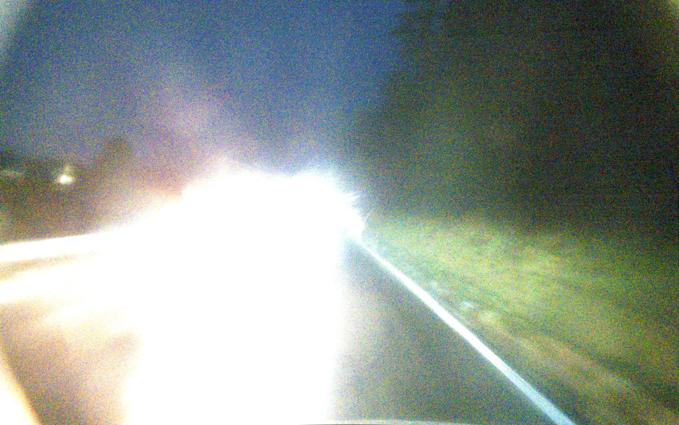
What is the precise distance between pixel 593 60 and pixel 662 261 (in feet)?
21.8

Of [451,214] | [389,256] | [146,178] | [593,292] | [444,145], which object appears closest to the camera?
[593,292]

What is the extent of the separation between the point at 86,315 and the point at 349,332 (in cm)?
376

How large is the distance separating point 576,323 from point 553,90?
9.85 metres

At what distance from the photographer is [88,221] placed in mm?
16564

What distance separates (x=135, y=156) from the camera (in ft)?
64.0

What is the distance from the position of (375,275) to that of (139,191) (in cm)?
1043

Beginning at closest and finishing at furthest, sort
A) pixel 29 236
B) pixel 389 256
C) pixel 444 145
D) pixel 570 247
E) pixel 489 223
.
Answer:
pixel 570 247 → pixel 29 236 → pixel 489 223 → pixel 389 256 → pixel 444 145

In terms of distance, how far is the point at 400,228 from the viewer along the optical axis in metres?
31.5

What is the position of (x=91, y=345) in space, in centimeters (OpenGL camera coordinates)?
(-287, -147, -647)

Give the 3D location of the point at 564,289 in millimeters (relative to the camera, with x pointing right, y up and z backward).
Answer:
(3560, -1237, -9282)

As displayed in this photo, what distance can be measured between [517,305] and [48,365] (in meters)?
6.89

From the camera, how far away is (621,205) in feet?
37.1

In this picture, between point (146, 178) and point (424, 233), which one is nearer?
point (146, 178)

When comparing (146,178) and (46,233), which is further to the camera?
(146,178)

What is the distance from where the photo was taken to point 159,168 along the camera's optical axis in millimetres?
22174

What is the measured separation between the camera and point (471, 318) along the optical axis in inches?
322

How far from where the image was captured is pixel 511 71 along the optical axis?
1793 centimetres

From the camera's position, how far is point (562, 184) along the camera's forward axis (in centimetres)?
1603

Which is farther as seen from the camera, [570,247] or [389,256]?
[389,256]

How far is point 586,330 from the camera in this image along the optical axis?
7.31 metres

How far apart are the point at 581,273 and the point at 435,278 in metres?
4.08

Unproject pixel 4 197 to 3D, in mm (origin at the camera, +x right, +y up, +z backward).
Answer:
(-7585, 243, -12717)
